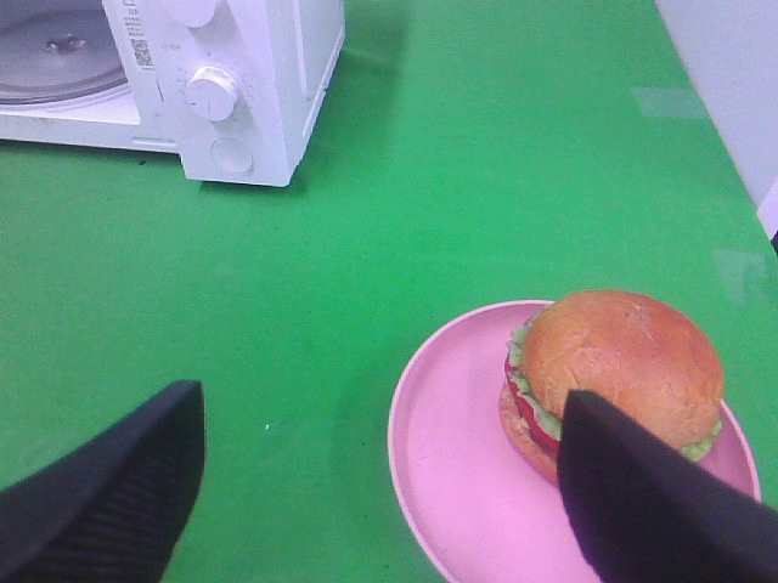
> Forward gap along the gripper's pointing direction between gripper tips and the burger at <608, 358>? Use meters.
Approximately 0.188 meters
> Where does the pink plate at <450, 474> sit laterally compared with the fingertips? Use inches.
1.7 inches right
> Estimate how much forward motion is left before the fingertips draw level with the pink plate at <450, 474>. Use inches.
Approximately 8.2 inches
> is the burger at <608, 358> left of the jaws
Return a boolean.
False
